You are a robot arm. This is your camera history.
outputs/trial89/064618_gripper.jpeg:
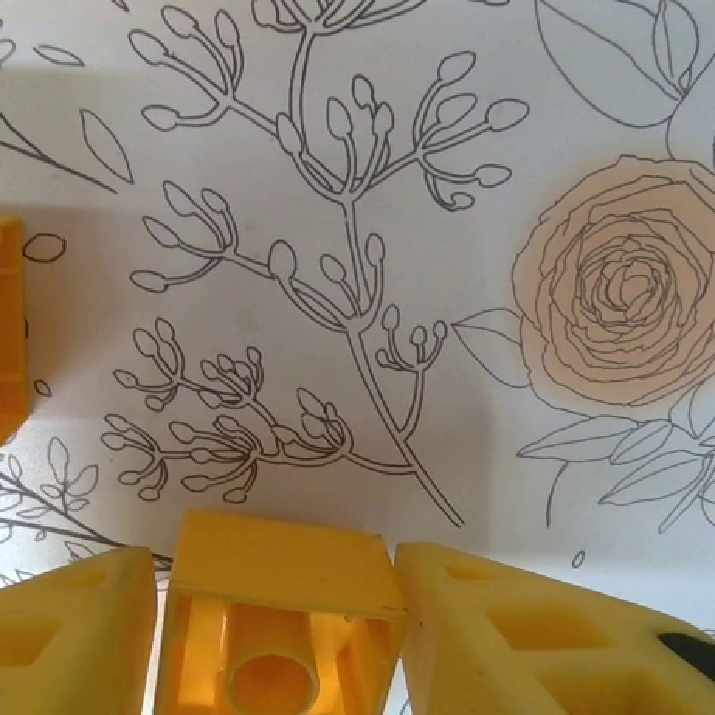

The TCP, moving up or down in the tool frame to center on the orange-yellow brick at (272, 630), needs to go 0.002 m down.
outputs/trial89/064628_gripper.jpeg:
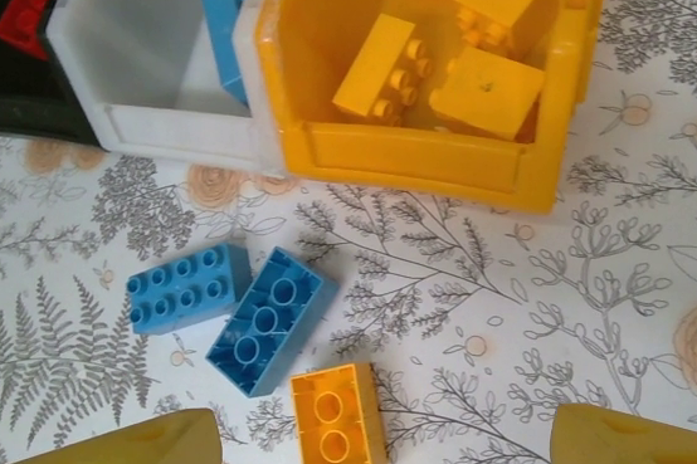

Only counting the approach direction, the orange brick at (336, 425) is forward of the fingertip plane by 0.087 m.
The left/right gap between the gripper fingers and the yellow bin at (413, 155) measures 0.013 m right.
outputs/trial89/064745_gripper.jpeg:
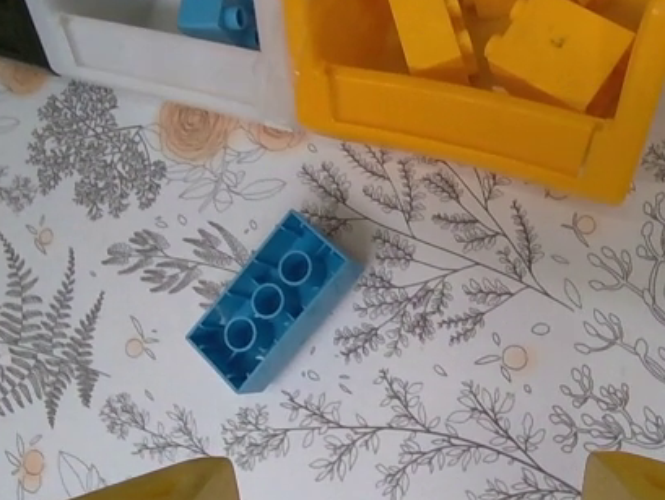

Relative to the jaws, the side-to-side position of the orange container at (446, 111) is 0.014 m right.
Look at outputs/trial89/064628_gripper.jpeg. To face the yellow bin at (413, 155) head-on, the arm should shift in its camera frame up.
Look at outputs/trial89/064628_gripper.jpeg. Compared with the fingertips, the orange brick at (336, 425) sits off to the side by 0.019 m left.
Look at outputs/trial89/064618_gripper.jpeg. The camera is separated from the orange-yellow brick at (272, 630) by 0.086 m.
